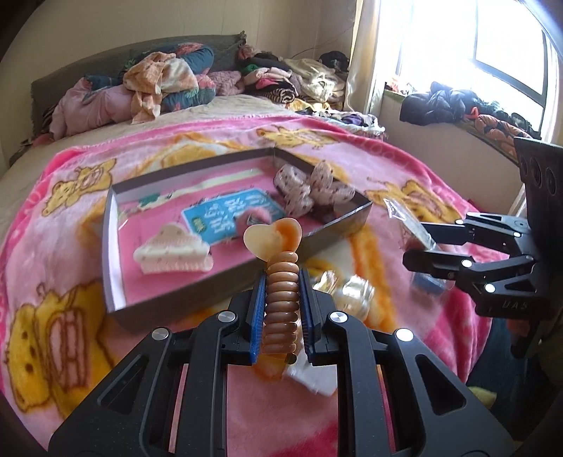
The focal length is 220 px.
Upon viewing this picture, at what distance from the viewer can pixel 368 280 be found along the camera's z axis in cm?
21.4

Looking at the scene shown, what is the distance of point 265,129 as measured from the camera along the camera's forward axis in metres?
0.592

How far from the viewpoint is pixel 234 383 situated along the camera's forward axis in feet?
0.410

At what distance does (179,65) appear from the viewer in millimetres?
833

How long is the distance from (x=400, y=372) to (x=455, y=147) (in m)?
1.712

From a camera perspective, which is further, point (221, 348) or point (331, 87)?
point (331, 87)

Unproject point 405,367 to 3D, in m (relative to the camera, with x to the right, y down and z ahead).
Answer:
(0.038, 0.044, 0.047)

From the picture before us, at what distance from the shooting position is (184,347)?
0.206ft

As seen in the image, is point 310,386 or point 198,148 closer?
point 310,386

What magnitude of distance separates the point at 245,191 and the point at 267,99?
4.698 ft

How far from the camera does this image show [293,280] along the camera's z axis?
109mm

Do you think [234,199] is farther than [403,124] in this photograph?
No

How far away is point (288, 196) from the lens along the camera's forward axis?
25.9cm

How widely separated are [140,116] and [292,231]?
3.480 ft

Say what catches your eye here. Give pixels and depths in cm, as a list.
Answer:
- box (116,281): 15.5 cm

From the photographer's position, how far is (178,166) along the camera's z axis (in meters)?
0.305

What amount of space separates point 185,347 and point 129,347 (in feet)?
0.392

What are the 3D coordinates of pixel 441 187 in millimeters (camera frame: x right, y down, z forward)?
(401, -90, 428)
